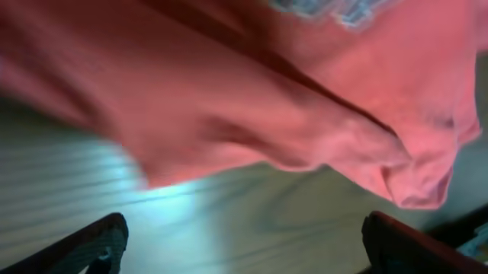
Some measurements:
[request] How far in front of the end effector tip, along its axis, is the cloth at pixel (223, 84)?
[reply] 55 mm.
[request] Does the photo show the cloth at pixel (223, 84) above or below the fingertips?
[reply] Above.
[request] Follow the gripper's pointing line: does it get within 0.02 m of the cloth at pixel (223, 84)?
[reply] No.
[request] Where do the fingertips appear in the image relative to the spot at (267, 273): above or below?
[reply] Above.
